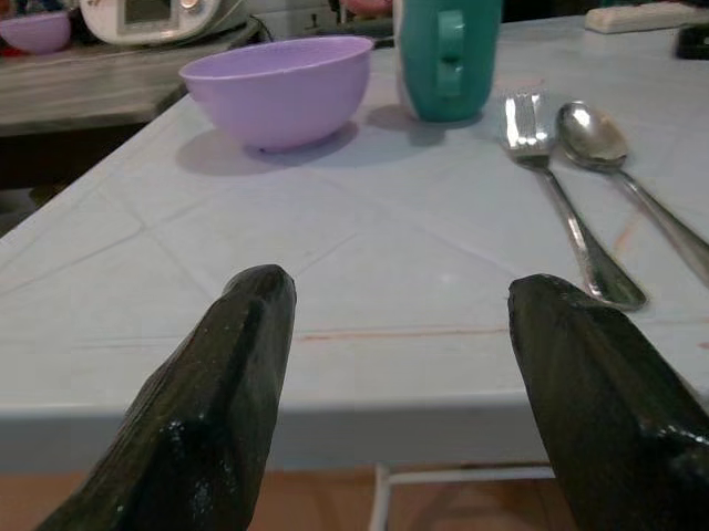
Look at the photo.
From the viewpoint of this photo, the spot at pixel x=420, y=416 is 15.3 cm away.
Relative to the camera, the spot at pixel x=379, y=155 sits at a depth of 32.9 cm.
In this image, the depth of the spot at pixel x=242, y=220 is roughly 26.5 cm.
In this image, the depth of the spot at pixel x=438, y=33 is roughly 30.9 cm.
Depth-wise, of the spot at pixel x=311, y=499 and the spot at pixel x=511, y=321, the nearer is the spot at pixel x=511, y=321.
